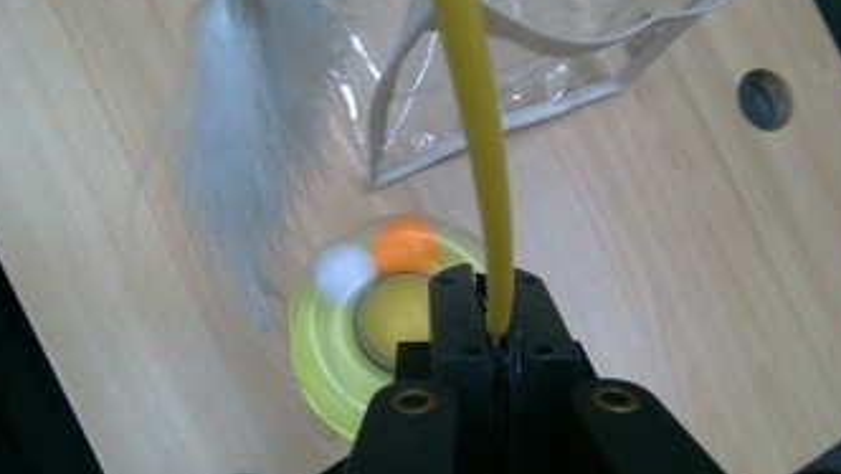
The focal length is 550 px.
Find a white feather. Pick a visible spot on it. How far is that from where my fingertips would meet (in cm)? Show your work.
Where the fingertips would meet: at (480, 303), depth ≈ 11.2 cm
White feather: at (257, 89), depth ≈ 33.9 cm
Forward = object depth - fingertip depth = 33.9 - 11.2 = 22.7 cm
Right of the fingertips ≈ -12.0 cm
Down from the fingertips ≈ -11.8 cm
Distance = √(forward² + right² + down²) = √(22.7² + (-12.0)² + (-11.8)²) = 28.3 cm
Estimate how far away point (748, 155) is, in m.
0.413
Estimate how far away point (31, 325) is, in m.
0.305
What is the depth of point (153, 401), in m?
0.313
